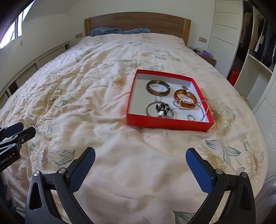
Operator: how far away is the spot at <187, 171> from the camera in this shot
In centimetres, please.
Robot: 14.6 centimetres
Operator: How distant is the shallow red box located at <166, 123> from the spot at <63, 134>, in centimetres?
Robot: 22.3 centimetres
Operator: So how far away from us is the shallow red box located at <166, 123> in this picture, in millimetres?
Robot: 217 millimetres
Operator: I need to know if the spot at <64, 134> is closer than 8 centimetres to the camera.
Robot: no
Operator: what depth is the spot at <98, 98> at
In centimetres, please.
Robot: 29.2 centimetres
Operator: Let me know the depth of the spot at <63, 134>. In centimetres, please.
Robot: 18.4 centimetres
